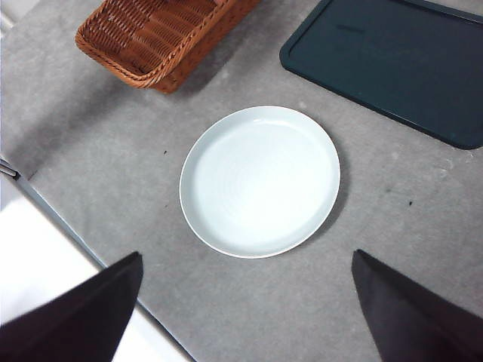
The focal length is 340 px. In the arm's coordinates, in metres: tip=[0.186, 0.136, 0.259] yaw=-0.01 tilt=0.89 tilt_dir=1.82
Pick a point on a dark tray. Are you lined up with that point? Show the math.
Dark tray: at (404, 58)
Spot straight below the gripper: (321, 322)
Offset right in the image ≈ 0.127 m
Offset up in the image ≈ 0.287 m
Image right, in the arm's axes = (cos(yaw), sin(yaw)) = (cos(-0.01), sin(-0.01)) = (1.000, -0.010)
Image up, in the arm's axes = (-sin(yaw), cos(yaw)) = (0.010, 1.000)
Move = offset right · image right + offset up · image up = 0.127 · (1.000, -0.010) + 0.287 · (0.010, 1.000) = (0.130, 0.286) m
Goal = tip + move = (0.186, 0.136) + (0.130, 0.286) = (0.316, 0.422) m
Length of the move = √(0.130² + 0.286²) = 0.314 m
Lined up (within 0.02 m)? 0.314 ≥ 0.02, so no
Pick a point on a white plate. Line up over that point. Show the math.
White plate: at (260, 173)
Spot straight below the gripper: (321, 322)
Offset right in the image ≈ -0.053 m
Offset up in the image ≈ 0.160 m
Image right, in the arm's axes = (cos(yaw), sin(yaw)) = (cos(-0.01), sin(-0.01)) = (1.000, -0.010)
Image up, in the arm's axes = (-sin(yaw), cos(yaw)) = (0.010, 1.000)
Move = offset right · image right + offset up · image up = -0.053 · (1.000, -0.010) + 0.160 · (0.010, 1.000) = (-0.051, 0.161) m
Goal = tip + move = (0.186, 0.136) + (-0.051, 0.161) = (0.135, 0.297) m
Length of the move = √((-0.051)² + 0.161²) = 0.169 m
Lined up to begin with (within 0.02 m)? 0.169 ≥ 0.02, so no
